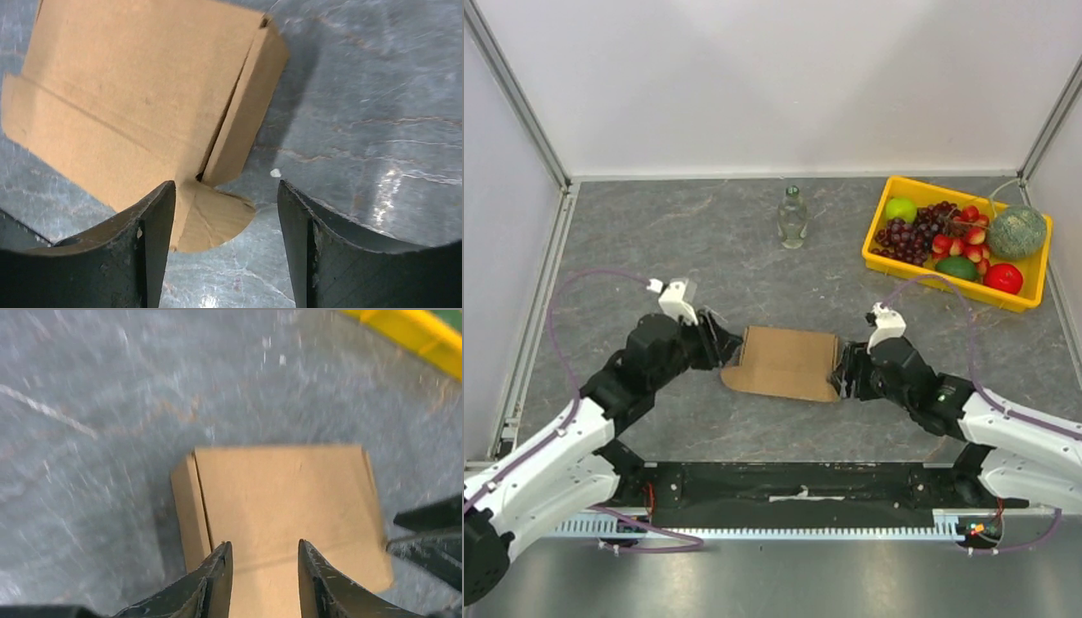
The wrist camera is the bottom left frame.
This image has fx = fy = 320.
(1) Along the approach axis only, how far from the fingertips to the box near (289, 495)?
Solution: About 9.1 centimetres.
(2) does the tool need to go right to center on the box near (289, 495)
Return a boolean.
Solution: True
